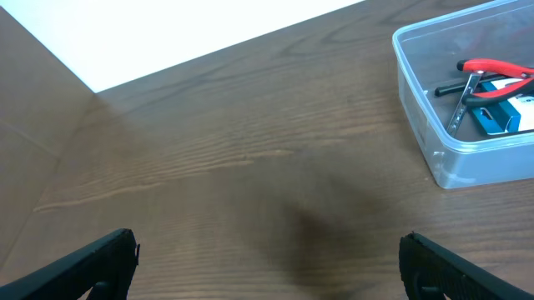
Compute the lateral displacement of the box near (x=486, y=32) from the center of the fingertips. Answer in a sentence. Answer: With respect to the gripper tips, the lateral displacement of the box near (x=486, y=32) is 25.9 cm right.
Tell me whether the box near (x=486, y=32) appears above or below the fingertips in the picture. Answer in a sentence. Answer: The box near (x=486, y=32) appears above the fingertips in the picture.
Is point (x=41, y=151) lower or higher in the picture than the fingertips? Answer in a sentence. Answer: In the picture, point (x=41, y=151) appears higher than the fingertips.
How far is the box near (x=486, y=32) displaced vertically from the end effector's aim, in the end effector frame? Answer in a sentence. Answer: For the arm to point straight at the box near (x=486, y=32), its up/down shift in the gripper's own frame is 5.9 cm up.
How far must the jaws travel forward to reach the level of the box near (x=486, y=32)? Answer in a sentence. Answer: The axial distance from the jaws to the box near (x=486, y=32) is 27.9 cm.
